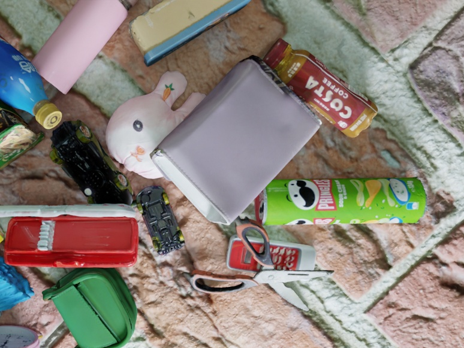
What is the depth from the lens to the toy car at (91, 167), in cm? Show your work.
Opposite edges: (63, 122), (128, 205)
Physical size parallel to the image plane ≈ 15.5 cm
Size in pixels = √((128 − 63)² + (205 − 122)²) = 105 px
Focal length ≈ 550 px
Distance = focal length × physical size ÷ size in pixels = 550 × 15.5 ÷ 105 = 81.2 cm
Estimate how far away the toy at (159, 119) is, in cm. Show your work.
Opposite edges: (177, 71), (126, 170)
Physical size parallel to the image plane ≈ 16.2 cm
Size in pixels = √((177 − 126)² + (170 − 71)²) = 111 px
Distance = focal length × physical size ÷ size in pixels = 550 × 16.2 ÷ 111 = 80.3 cm
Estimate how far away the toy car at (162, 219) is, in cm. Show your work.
Opposite edges: (146, 187), (172, 250)
Physical size parallel to the image plane ≈ 10.4 cm
Size in pixels = √((172 − 146)² + (250 − 187)²) = 68 px
Distance = focal length × physical size ÷ size in pixels = 550 × 10.4 ÷ 68 = 84.1 cm
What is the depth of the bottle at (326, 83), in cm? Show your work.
Opposite edges: (270, 48), (368, 126)
Physical size parallel to the image plane ≈ 18.0 cm
Size in pixels = √((368 − 270)² + (126 − 48)²) = 125 px
Distance = focal length × physical size ÷ size in pixels = 550 × 18.0 ÷ 125 = 79.2 cm
